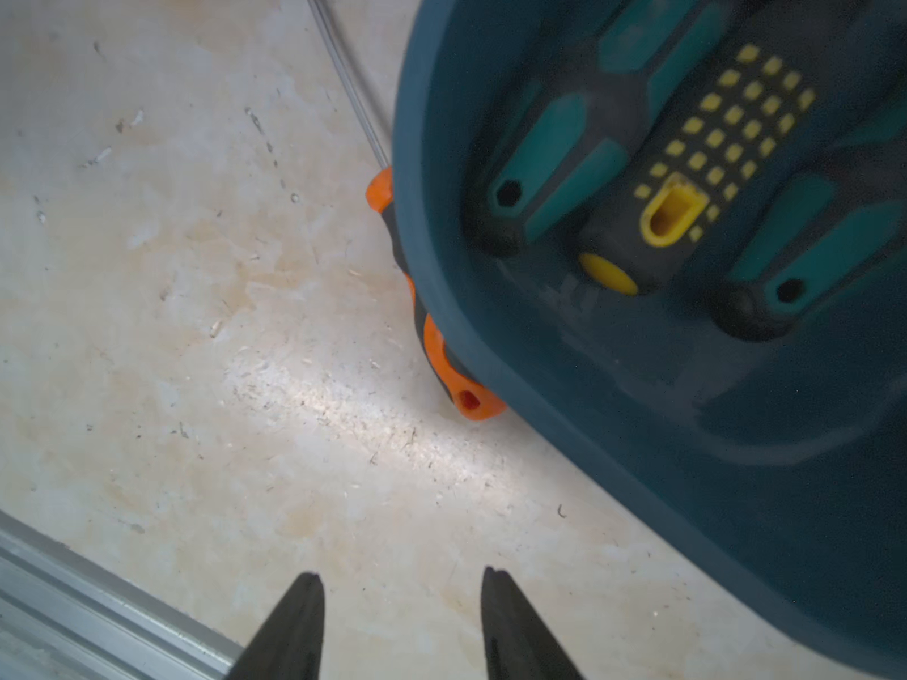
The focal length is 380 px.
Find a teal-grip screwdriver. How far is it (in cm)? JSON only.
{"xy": [560, 137], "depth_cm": 9.0}
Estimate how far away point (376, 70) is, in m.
0.13
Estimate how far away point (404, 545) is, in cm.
16.3
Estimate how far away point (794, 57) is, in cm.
8.3
